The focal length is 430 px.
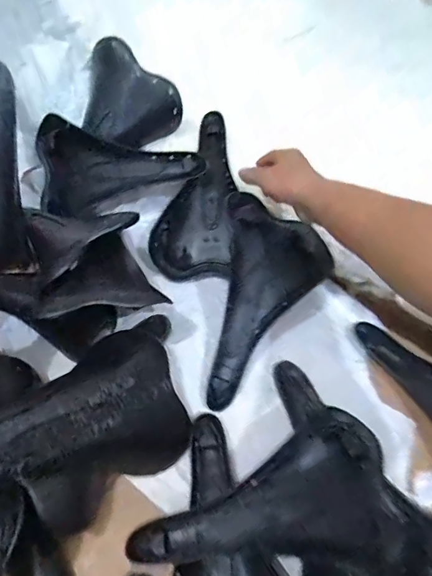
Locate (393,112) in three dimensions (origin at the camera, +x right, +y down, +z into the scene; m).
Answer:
(0.428, -0.424, 1.040)

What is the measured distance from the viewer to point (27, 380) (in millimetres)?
485

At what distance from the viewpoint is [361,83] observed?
3.369 feet

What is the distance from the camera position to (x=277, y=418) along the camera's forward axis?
0.502 meters

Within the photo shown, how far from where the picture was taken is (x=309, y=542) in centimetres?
39.5

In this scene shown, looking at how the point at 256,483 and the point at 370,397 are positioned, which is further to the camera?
the point at 370,397

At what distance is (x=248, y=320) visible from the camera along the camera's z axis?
0.535m

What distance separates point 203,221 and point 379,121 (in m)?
0.723

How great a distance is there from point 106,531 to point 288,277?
34.5 cm

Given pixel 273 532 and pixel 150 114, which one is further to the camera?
pixel 150 114

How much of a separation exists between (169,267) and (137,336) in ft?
0.393

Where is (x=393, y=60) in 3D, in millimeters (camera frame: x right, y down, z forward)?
(387, -497, 939)

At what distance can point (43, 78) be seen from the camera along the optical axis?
0.626m

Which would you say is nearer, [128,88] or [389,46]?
[128,88]

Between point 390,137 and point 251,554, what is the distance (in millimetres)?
1057

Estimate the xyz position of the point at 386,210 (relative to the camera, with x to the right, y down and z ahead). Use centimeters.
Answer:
(15.0, -6.8, 37.9)

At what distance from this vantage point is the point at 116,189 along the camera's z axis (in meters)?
0.643

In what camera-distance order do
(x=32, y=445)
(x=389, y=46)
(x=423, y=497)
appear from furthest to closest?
(x=389, y=46), (x=423, y=497), (x=32, y=445)

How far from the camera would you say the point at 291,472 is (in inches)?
16.46

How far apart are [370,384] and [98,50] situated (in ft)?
1.903

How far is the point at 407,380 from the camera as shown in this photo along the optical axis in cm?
53.0

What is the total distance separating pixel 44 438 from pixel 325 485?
260 millimetres

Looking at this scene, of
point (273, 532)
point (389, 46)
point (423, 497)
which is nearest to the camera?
point (273, 532)
